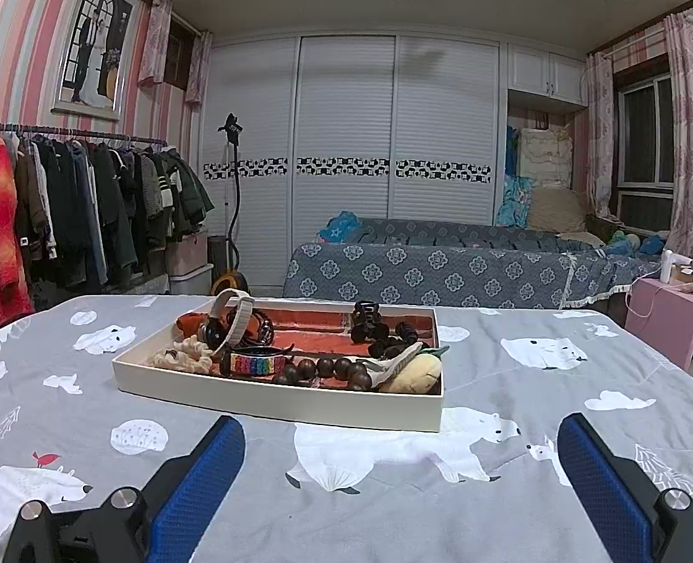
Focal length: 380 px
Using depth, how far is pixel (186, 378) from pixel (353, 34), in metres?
Somewhere around 3.81 metres.

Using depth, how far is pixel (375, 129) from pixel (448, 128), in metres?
Somewhere around 0.69 metres.

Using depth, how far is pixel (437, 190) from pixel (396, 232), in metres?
Somewhere around 0.65 metres.

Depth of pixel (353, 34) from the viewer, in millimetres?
Its depth is about 3192 millimetres.

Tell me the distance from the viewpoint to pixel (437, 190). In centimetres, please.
Estimated at 347 centimetres.

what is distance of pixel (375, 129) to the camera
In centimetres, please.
Its depth is about 341 centimetres.

